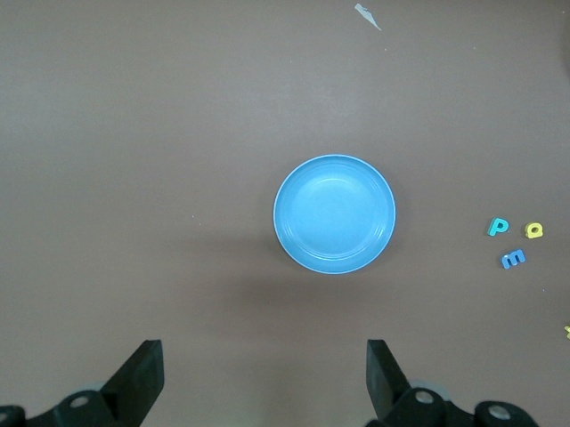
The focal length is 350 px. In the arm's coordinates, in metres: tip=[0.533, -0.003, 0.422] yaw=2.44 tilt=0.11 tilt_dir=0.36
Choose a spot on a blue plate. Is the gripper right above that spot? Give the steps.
Blue plate: pixel (335, 206)
Spot straight below the gripper: (295, 207)
Gap right in the picture ≈ 0.065 m
Gap up in the picture ≈ 0.000 m
Picture right, in the arm's axes = (cos(yaw), sin(yaw)) = (cos(2.44), sin(2.44)) = (-0.764, 0.645)
Picture up, in the arm's axes = (-sin(yaw), cos(yaw)) = (-0.645, -0.764)
Move = gap right × picture right + gap up × picture up = 0.065 × (-0.764, 0.645) + 0.000 × (-0.645, -0.764) = (-0.050, 0.042) m
Target = tip + move = (0.533, -0.003) + (-0.050, 0.042) = (0.483, 0.039) m
Distance to move = √((-0.050)² + 0.042²) = 0.065 m
Lined up (within 0.02 m)? 0.065 ≥ 0.02, so no
